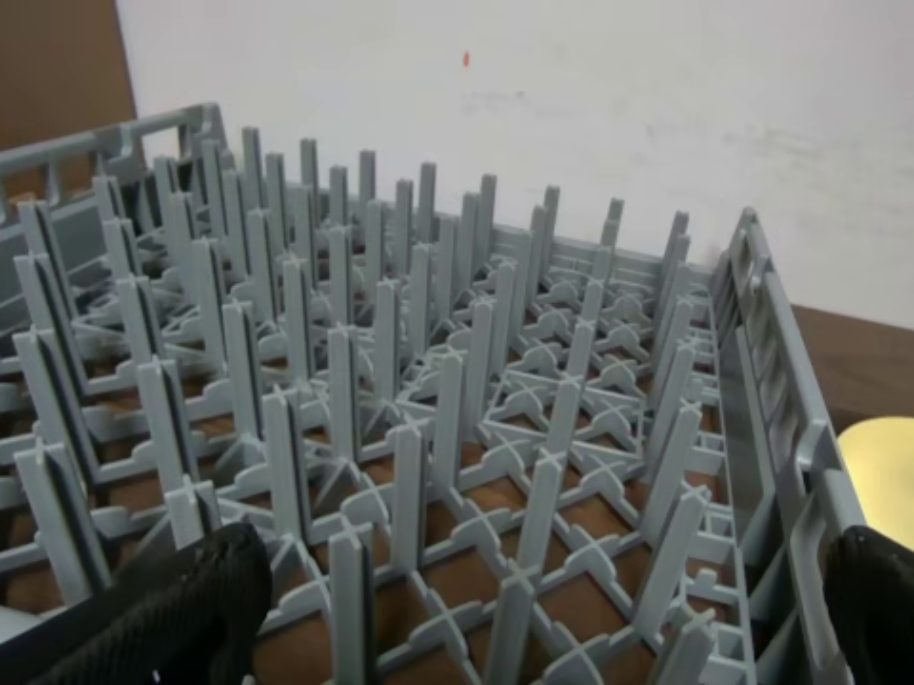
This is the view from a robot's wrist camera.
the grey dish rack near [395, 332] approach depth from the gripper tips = 0.244 m
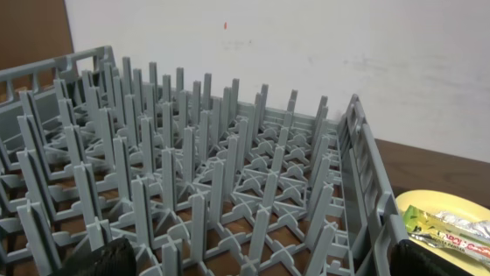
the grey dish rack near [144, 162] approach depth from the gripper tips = 0.254 m
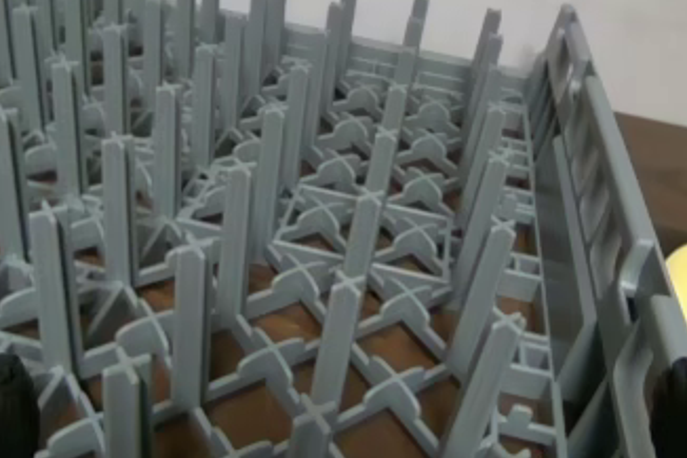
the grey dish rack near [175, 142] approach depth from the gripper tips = 0.243 m
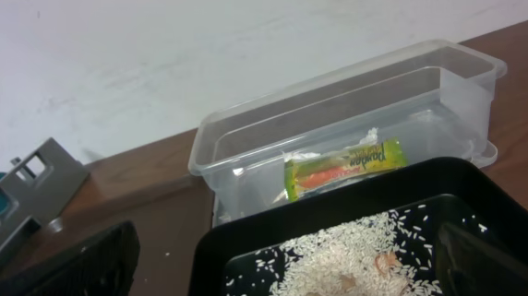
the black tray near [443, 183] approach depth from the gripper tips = 0.183 m
